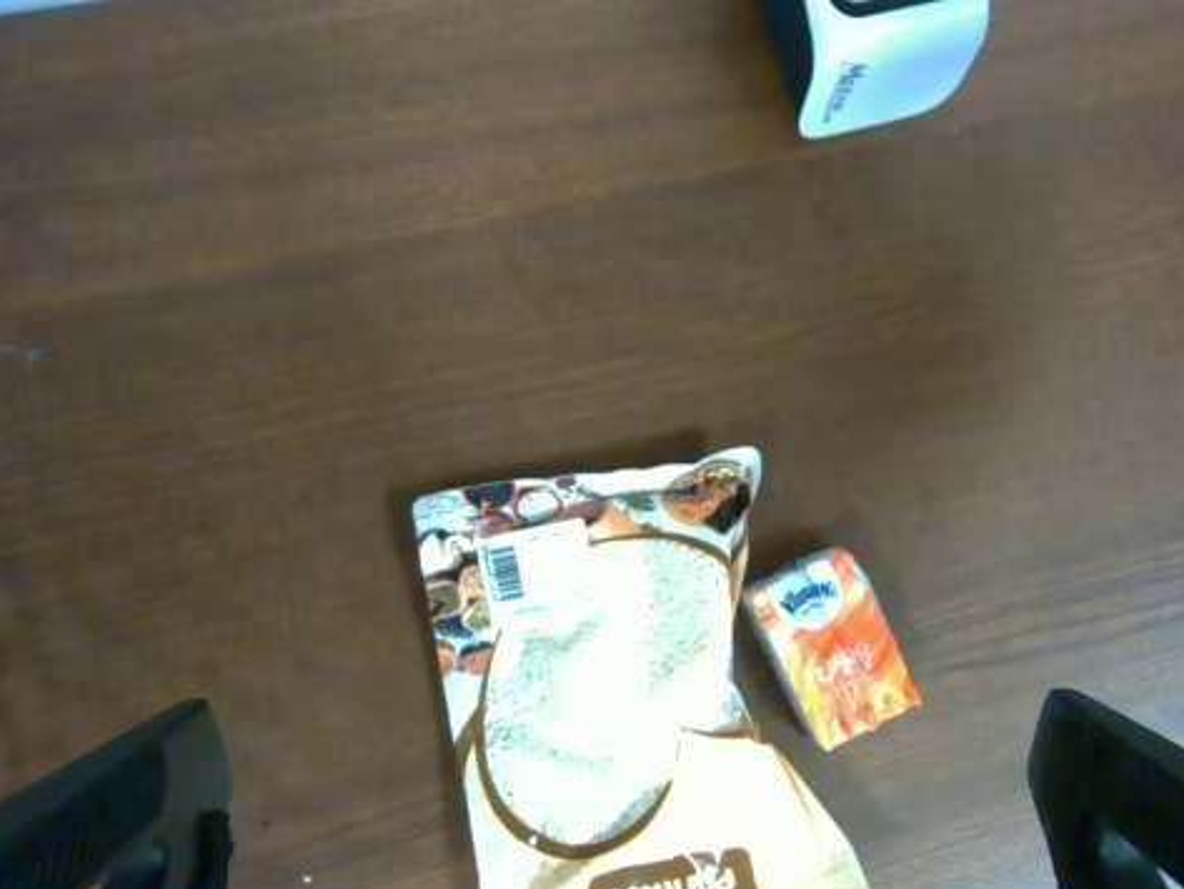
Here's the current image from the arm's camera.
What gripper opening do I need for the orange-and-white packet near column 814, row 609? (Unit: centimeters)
about 5.2 cm
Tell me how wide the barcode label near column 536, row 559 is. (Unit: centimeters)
about 4.5 cm
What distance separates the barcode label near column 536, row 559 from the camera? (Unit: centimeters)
about 35.8 cm
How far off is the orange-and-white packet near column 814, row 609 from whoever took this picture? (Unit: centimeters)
about 35.1 cm
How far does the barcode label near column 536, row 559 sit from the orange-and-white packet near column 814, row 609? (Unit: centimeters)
about 12.3 cm
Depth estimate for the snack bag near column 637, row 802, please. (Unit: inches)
about 13.4 in
